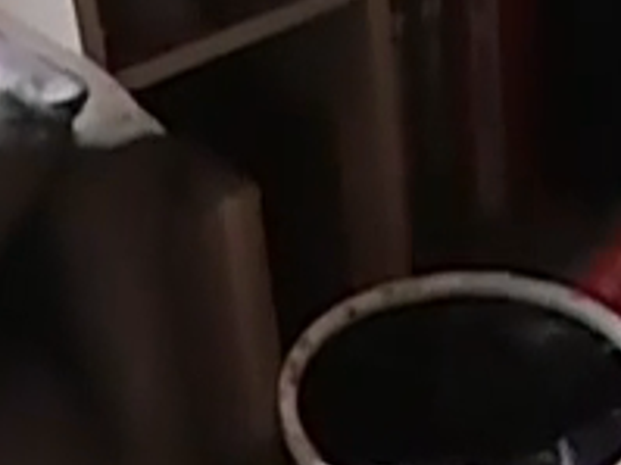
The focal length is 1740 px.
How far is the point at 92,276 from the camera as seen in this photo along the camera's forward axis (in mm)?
1139

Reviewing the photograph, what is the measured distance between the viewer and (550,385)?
132.0cm

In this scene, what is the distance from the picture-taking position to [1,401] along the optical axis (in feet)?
3.615

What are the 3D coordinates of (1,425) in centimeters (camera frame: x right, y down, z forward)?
(-19.7, 12.4, 110.5)

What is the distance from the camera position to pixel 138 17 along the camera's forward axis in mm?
1223

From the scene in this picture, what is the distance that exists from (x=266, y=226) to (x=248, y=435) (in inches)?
6.77

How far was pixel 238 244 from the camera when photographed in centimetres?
138.8

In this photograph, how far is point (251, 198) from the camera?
1372 millimetres

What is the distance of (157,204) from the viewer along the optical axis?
3.847 feet

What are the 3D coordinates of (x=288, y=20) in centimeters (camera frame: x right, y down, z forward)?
(-1.6, -15.6, 128.4)

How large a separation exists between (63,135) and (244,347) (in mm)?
424

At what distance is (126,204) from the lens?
3.726ft

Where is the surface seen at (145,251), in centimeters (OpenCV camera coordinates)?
(-11.3, 1.3, 118.6)

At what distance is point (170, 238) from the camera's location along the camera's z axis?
1.209 meters
